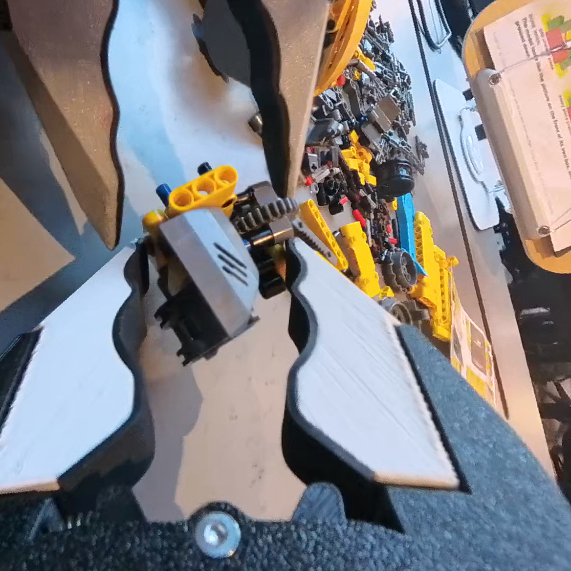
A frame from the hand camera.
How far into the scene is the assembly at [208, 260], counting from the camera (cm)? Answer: It's 10.8 cm away.
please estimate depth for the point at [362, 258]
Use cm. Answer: The depth is 30.5 cm.
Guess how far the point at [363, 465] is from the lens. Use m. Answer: Approximately 0.068 m.
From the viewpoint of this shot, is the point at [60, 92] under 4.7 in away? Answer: yes
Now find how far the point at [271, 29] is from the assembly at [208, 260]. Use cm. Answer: Close to 7.0 cm.
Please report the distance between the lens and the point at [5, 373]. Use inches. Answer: That's 2.8 in.
